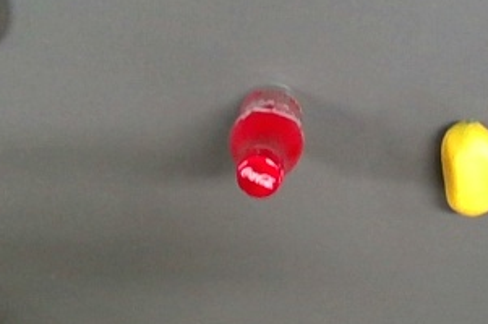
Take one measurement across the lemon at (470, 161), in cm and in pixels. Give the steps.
Physical span: about 7.8 cm
Endpoints: (470, 122), (470, 216)
Span in the image = 216 - 122 = 94 px
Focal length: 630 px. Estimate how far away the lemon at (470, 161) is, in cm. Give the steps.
Distance = focal length * physical span / span in the image = 630 * 7.8 / 94 = 52.3 cm
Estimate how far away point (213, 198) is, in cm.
56.4
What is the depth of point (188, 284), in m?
0.594
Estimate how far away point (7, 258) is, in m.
0.586
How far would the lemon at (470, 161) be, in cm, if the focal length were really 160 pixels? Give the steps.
Distance = focal length * physical span / span in the image = 160 * 7.8 / 94 = 13.3 cm
